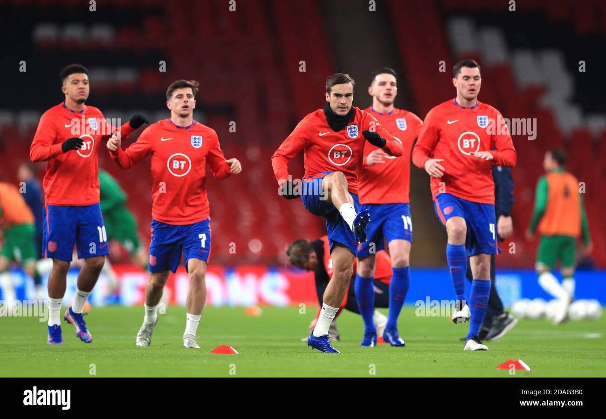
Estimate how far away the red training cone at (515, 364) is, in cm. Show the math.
Edge pixels: (496, 367), (530, 368)
Physical size ≈ 23.4 cm
Apparent size = √((530 − 496)² + (368 − 367)²) = 34 px
Focal length ≈ 1790 px
Distance = focal length × physical size ÷ apparent size = 1790 × 23.4 ÷ 34 = 1231.9 cm
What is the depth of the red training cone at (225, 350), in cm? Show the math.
Edge pixels: (209, 352), (238, 352)
Physical size ≈ 23.4 cm
Apparent size = 238 − 209 = 29 px
Distance = focal length × physical size ÷ apparent size = 1790 × 23.4 ÷ 29 = 1444.3 cm
